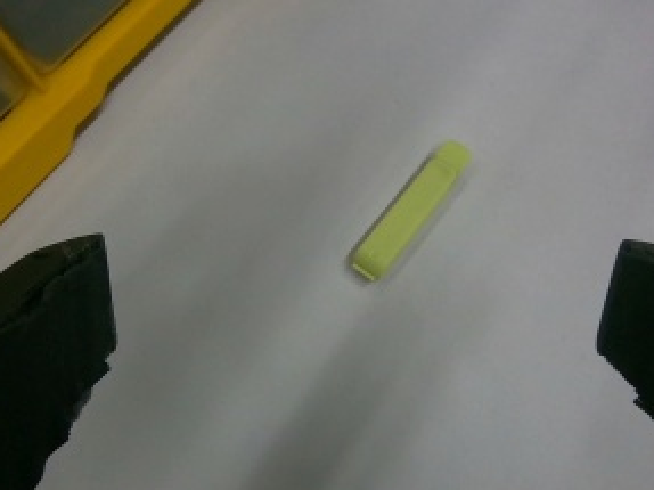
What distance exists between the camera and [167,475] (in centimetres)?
17.2

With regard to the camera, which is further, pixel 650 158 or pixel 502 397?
pixel 650 158

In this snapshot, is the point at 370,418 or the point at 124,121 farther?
the point at 124,121

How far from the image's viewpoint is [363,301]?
19.4 centimetres

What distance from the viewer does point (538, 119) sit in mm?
223

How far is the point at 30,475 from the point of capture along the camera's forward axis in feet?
0.21

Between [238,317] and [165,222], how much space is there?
0.05 metres

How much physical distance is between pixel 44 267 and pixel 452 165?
0.16 meters

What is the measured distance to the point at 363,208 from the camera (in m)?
0.21

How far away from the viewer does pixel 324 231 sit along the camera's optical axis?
0.671ft

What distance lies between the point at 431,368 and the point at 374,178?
0.08 meters

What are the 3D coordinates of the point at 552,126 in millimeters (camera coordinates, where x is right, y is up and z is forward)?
(100, 53, 222)

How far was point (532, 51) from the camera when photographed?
237mm

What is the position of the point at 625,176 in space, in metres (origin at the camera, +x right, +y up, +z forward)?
(0.127, 0.029, 0.213)

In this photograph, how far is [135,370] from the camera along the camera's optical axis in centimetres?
18.5

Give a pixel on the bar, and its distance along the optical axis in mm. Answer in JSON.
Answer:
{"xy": [411, 208], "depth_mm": 197}

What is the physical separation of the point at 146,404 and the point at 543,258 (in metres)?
0.16

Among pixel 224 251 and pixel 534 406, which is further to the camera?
pixel 224 251
